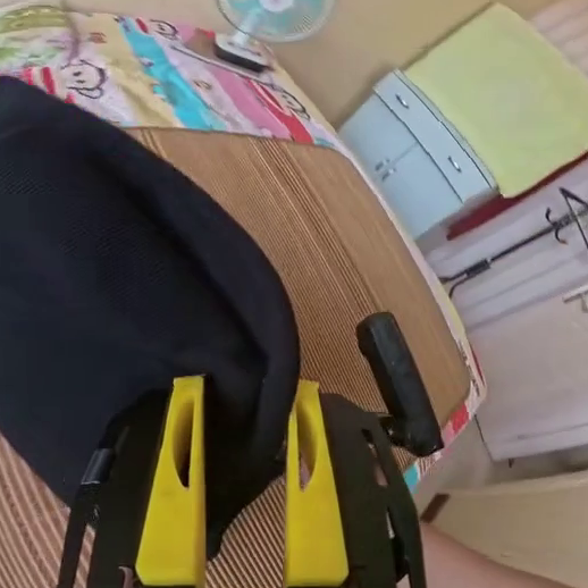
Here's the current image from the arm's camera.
What's the distance to point (268, 228) from the camera position? Give it in centimeters. Leave out the unit. -> 67.1
camera to point (399, 191) distance pls
Give it in centimeters. Leave out the unit. -> 215.5
Compute the depth of point (301, 280) in camera coordinates. Give it in centimeters. Leave out the unit. -> 64.3
Camera distance of point (259, 567)? Give it in centimeters. Leave out the unit. -> 30.6
Can you estimate how far point (268, 228) is from point (301, 280)? Give it in centimeters. Leave out the unit. -> 13.1
What's the distance to point (288, 260) from the camera position? Give it in centimeters. Leave out the unit. -> 65.3
